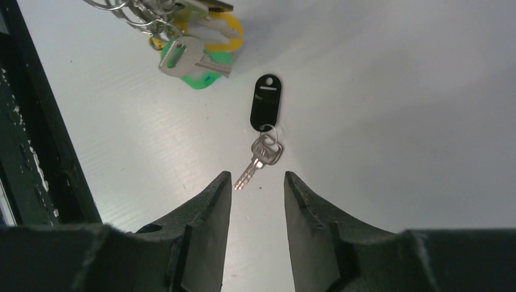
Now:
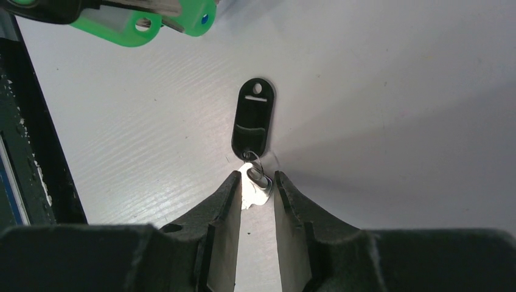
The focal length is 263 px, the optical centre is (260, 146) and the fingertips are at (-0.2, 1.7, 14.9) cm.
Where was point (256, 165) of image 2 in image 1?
[270, 135]
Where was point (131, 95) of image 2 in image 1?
[154, 85]
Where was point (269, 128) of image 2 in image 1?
[279, 109]
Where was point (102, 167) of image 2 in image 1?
[117, 148]
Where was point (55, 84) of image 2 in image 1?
[69, 73]
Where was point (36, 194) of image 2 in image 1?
[27, 181]
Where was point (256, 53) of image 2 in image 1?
[268, 58]
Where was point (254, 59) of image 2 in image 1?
[266, 62]
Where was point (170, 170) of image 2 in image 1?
[190, 144]
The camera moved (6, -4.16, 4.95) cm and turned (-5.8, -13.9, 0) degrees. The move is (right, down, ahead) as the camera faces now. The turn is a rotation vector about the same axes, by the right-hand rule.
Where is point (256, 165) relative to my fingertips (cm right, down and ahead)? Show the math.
In image 1: (270, 135)
Lens distortion: small
Without the rotation = (270, 135) rotated by (5.8, 13.9, 0) degrees = (336, 107)
Disparity in x = 336 - 256 = 80 px
Pixels from centre = 336 - 260 = 76 px
Depth = (focal length · move right - pixels from centre · move ahead) / disparity = (263 · 6 - 76 · 4.95) / 80 = (1578 - 376.2) / 80 = 1201.8 / 80 = 15.0 cm
Right of the camera = (x - centre x) · depth / focal length = (256 - 260) · 15.0 / 263 = -0.2 cm
Down from the camera = (y - centre y) · depth / focal length = (165 - 146) · 15.0 / 263 = 1.1 cm
From the fingertips = (right, down, depth) - fingertips = (-0.2, 1.1, 15.0) - (-0.2, 1.7, 14.9) = (0.0, -0.6, 0.1) cm
Would the fingertips close on that exact spot? maybe
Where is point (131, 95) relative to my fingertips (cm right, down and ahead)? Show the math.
In image 1: (154, 85)
Lens distortion: small
Without the rotation = (154, 85) rotated by (5.8, 13.9, 0) degrees = (221, 61)
Disparity in x = 221 - 131 = 90 px
Pixels from centre = 221 - 260 = -39 px
Depth = (focal length · move right - pixels from centre · move ahead) / disparity = (263 · 6 - (-39) · 4.95) / 90 = (1578 - (-193.05)) / 90 = 1771.05 / 90 = 19.7 cm
Right of the camera = (x - centre x) · depth / focal length = (131 - 260) · 19.7 / 263 = -9.7 cm
Down from the camera = (y - centre y) · depth / focal length = (95 - 146) · 19.7 / 263 = -3.8 cm
From the fingertips = (right, down, depth) - fingertips = (-9.7, -3.8, 19.7) - (-0.2, 1.7, 14.9) = (-9.5, -5.5, 4.8) cm
Would the fingertips close on that exact spot? no
